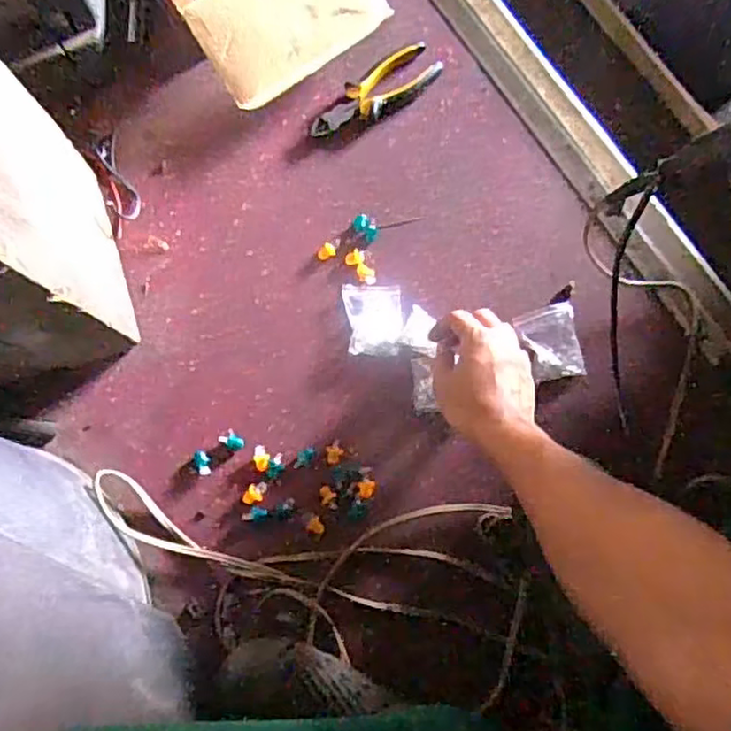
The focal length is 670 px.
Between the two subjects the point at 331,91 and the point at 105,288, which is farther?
the point at 331,91

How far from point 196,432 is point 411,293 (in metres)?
0.261

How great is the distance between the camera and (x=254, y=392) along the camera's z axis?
0.683 metres

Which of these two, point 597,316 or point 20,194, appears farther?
point 597,316

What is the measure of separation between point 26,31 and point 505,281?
518 mm

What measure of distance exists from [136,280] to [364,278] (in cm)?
23.8

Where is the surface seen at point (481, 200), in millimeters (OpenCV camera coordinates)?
(125, -178, 726)

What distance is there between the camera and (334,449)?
26.09 inches

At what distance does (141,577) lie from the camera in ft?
2.096

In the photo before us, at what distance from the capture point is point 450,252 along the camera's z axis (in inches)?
28.13

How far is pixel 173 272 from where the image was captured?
27.95 inches

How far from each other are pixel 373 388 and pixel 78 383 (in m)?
0.295

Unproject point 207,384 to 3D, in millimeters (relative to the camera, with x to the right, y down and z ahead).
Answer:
(-161, 19, 689)

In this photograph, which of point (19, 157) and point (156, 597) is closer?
point (19, 157)

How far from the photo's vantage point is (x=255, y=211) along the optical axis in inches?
28.40

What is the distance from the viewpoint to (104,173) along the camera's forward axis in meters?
0.716

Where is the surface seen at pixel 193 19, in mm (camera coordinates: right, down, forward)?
(-172, -346, 673)

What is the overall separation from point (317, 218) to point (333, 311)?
106 millimetres

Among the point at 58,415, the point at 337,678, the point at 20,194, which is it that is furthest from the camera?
the point at 58,415

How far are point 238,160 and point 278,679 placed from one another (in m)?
0.522

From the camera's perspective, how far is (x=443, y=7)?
2.483ft

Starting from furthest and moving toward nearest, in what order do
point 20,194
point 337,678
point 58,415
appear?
point 58,415 > point 337,678 > point 20,194

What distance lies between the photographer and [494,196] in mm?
725
